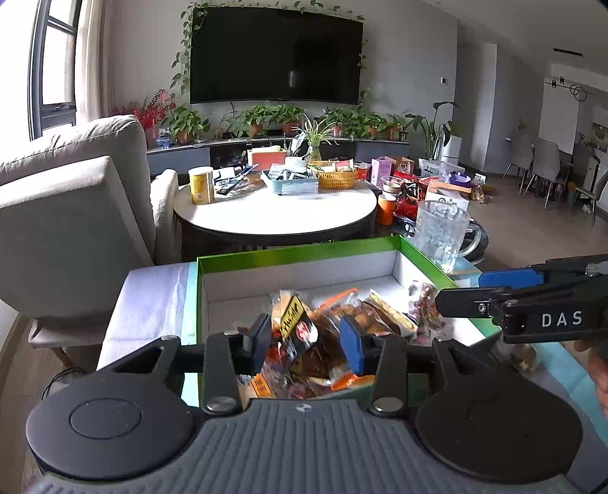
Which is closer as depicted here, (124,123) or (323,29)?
(124,123)

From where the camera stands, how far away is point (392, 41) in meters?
2.289

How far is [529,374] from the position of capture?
0.240 metres

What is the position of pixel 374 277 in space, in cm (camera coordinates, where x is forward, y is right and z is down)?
(40.9, 10.5, 3.3)

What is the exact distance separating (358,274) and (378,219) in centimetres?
69.6

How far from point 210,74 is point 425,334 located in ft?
8.343

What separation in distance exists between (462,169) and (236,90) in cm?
241.6

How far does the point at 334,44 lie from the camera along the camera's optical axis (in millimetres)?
2145

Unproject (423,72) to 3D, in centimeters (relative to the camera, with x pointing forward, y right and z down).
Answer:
(257.3, 138.6, -210.1)

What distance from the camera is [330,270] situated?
14.97 inches

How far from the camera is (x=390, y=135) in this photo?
2.663 meters

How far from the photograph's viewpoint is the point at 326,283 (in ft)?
1.272

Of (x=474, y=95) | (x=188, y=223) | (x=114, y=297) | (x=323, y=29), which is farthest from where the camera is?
(x=474, y=95)

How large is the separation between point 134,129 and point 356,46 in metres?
2.636

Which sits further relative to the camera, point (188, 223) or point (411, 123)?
point (411, 123)

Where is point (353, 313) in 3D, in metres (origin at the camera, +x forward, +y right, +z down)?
(0.248, 0.044, 0.052)

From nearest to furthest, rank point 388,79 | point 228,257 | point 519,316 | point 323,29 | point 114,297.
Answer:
point 519,316, point 228,257, point 114,297, point 323,29, point 388,79

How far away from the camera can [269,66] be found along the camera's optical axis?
2.110m

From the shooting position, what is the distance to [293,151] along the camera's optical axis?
1.312m

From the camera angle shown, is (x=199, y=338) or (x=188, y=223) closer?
(x=199, y=338)

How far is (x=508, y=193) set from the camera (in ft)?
9.879

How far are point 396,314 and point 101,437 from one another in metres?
0.264

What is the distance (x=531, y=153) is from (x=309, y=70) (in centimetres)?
312.3
